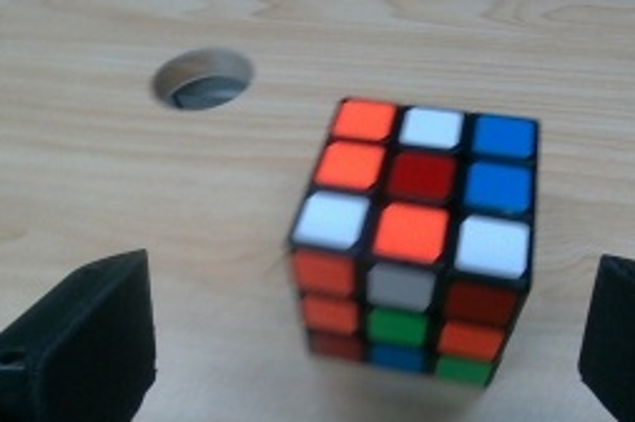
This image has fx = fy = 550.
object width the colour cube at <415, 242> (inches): 2
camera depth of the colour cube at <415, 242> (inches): 5
